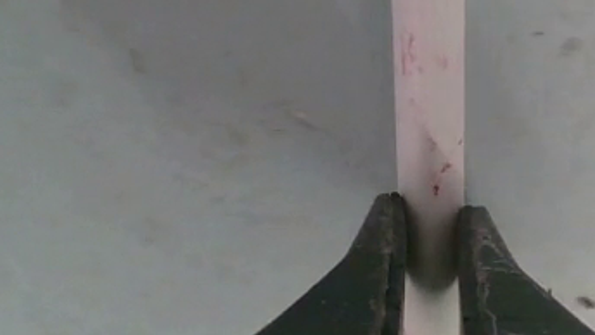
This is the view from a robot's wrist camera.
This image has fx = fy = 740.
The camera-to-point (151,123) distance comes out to 176mm.
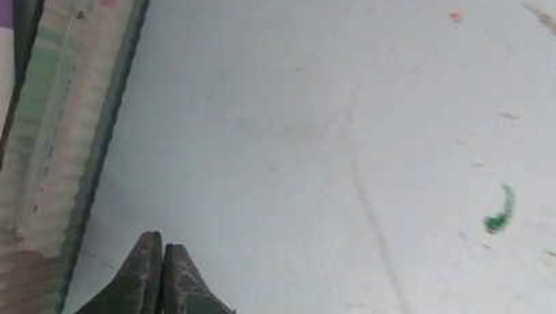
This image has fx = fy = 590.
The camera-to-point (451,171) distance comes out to 161mm.
